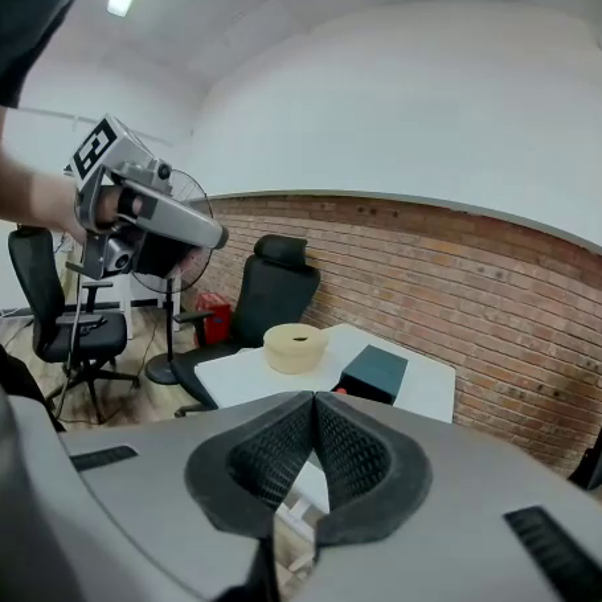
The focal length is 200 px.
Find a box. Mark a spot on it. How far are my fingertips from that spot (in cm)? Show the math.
Where the fingertips would meet: pixel (300, 388), depth ≈ 10.7 cm
Box: pixel (372, 372), depth ≈ 53.3 cm
Ahead = object depth − fingertip depth = 53.3 − 10.7 = 42.6 cm
Right of the fingertips ≈ 17.6 cm
Down from the fingertips ≈ 16.9 cm
Total distance = √(ahead² + right² + down²) = √(42.6² + 17.6² + 16.9²) = 49.1 cm
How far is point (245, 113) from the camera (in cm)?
140.9
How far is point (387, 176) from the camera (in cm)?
84.4
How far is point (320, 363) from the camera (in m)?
0.664
